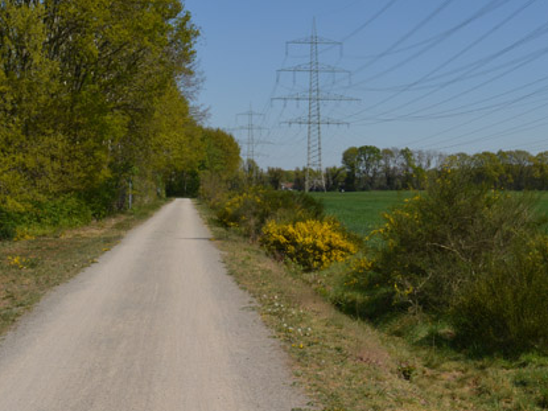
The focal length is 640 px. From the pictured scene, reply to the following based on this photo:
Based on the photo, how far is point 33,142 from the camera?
22856mm

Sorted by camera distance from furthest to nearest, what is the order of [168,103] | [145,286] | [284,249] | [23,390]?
[168,103], [284,249], [145,286], [23,390]

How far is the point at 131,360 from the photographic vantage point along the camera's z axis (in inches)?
318

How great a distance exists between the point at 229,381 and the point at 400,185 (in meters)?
7.17

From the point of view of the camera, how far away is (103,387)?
6.91 meters

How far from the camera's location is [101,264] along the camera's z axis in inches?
688

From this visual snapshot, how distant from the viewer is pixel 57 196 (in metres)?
26.9

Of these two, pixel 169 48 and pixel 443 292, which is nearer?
pixel 443 292

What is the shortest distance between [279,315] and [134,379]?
160 inches

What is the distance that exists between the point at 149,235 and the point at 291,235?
9.90m

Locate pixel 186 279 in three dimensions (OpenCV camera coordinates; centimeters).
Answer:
(-193, 171, 1500)

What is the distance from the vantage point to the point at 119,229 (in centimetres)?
3148

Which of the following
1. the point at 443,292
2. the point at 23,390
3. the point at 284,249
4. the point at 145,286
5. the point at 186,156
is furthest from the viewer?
the point at 186,156

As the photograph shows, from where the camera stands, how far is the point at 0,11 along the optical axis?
895 inches

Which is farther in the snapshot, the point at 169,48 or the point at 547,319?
the point at 169,48

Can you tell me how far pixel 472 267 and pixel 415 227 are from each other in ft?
4.37

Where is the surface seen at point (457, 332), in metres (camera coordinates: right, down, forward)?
(2.90, 2.01, 9.70)

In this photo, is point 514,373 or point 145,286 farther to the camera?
point 145,286

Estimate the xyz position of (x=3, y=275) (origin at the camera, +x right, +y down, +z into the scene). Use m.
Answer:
(-5.96, 1.60, 15.31)

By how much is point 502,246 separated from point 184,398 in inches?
262

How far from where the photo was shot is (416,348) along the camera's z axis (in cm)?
971

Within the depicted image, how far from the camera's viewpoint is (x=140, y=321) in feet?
34.2

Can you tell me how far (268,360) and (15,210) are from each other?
18.0 m
